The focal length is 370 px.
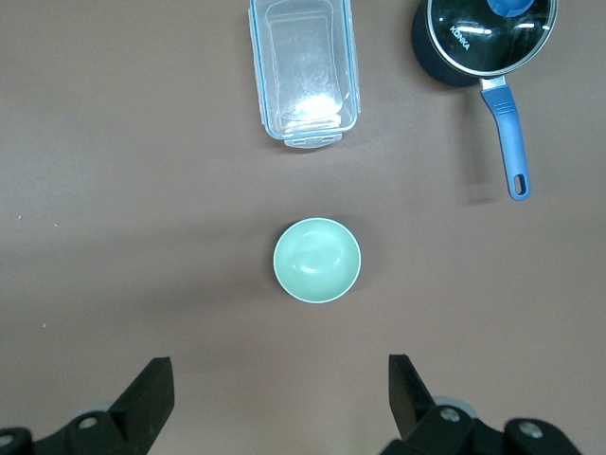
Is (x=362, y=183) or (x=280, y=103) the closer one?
(x=280, y=103)

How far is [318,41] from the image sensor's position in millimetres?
531

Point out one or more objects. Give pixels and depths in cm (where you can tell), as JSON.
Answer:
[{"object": "green bowl", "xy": [318, 260], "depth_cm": 60.6}, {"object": "black saucepan", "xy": [483, 37], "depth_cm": 47.5}, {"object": "clear lidded box", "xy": [303, 70]}]

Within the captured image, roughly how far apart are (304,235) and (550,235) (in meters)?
0.410

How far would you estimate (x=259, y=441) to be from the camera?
2.170ft

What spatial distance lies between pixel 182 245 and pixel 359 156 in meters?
0.321

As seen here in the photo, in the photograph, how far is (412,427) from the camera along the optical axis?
11.3cm

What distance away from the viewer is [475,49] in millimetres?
480

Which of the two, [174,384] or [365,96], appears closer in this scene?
[365,96]

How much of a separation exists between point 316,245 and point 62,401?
0.529 meters

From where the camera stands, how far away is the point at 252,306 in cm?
62.1

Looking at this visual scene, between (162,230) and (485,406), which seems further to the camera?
(485,406)

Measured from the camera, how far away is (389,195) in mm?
595

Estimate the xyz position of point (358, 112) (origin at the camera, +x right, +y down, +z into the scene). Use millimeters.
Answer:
(78, -172, 539)

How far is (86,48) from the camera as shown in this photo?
1.810 feet

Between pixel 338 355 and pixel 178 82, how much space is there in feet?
1.698

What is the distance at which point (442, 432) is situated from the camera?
9.7cm

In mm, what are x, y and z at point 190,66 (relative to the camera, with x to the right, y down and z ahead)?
(-176, -248, 558)
